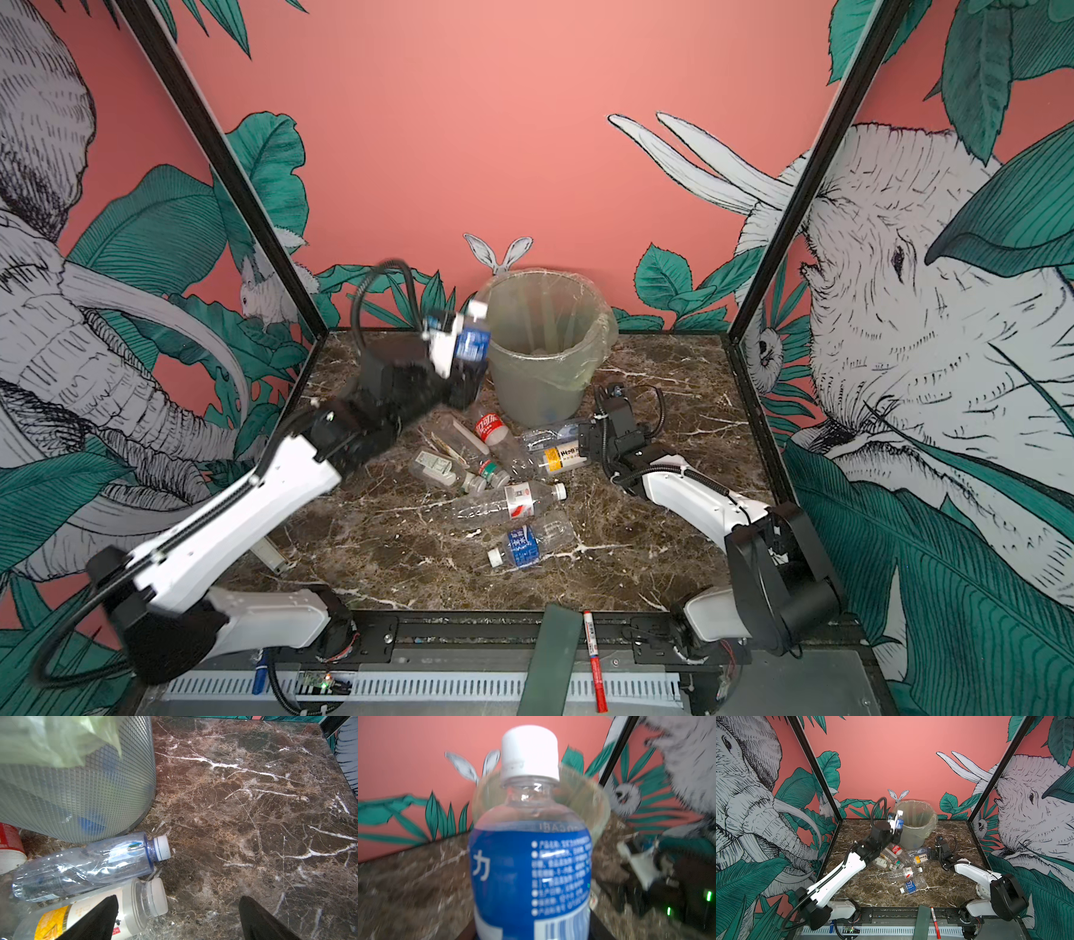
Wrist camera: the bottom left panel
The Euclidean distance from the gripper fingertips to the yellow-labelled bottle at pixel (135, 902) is 6.2 centimetres.
